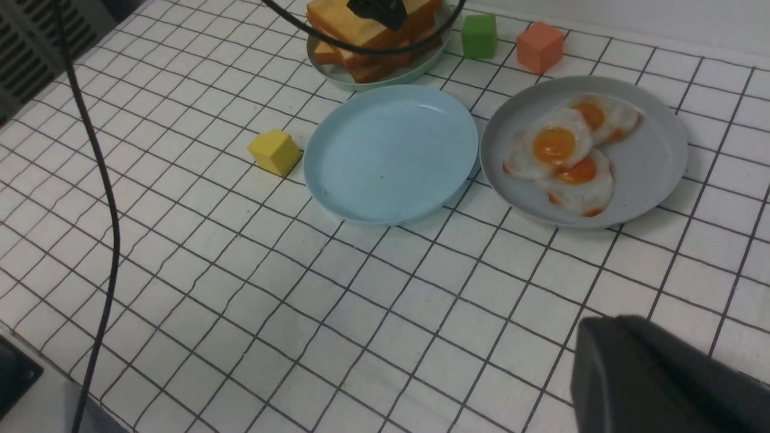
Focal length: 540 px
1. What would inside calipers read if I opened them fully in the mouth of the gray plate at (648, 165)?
7 inches
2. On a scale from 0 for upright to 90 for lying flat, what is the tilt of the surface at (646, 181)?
84 deg
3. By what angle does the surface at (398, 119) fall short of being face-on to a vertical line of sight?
2 deg
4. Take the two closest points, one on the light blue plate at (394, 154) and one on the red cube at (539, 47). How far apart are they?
4 inches
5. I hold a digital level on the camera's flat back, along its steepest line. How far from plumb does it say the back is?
53 deg
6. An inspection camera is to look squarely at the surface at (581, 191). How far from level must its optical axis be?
85 deg
